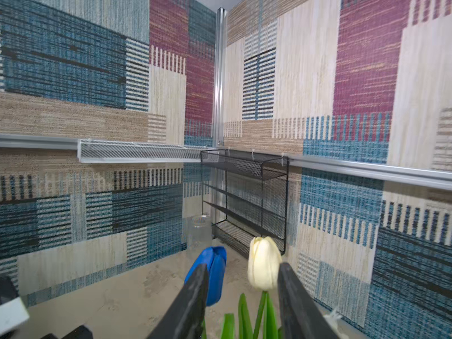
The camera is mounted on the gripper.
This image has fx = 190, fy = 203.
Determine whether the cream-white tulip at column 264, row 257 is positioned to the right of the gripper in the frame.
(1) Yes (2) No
1
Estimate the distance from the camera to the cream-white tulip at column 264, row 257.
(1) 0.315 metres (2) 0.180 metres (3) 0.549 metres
2
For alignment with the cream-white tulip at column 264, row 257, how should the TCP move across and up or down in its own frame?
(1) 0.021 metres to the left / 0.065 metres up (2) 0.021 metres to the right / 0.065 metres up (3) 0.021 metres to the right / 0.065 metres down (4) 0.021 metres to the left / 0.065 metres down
3
